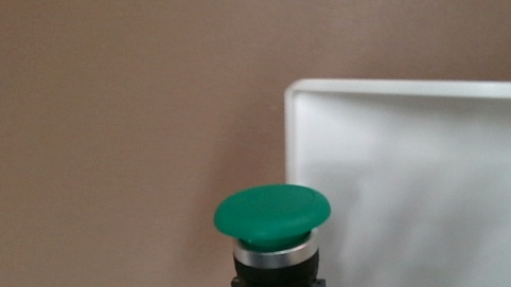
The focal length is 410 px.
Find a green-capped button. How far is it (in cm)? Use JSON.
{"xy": [272, 216], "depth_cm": 13.2}
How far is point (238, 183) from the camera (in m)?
0.29
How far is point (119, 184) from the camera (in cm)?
30.4
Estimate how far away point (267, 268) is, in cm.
13.3
